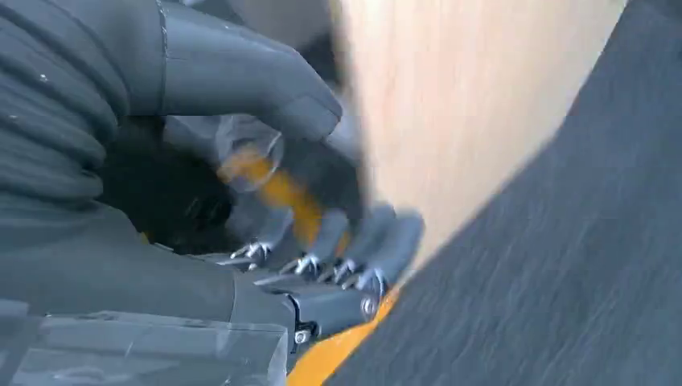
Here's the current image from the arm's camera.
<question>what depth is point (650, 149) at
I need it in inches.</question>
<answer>27.8 inches or so.</answer>
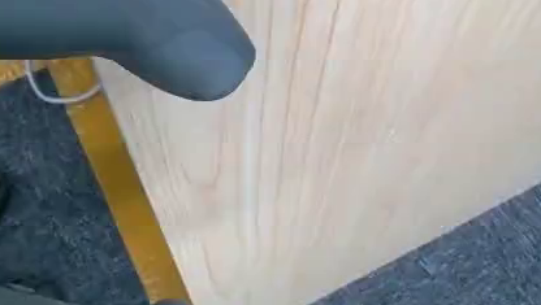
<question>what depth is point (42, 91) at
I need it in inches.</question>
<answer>28.8 inches or so.</answer>
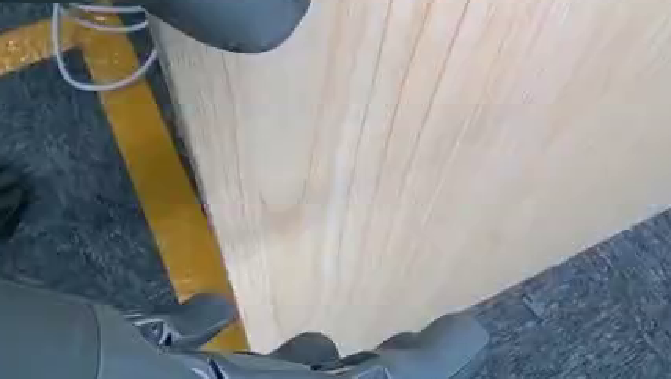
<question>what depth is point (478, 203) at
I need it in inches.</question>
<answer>14.5 inches or so.</answer>
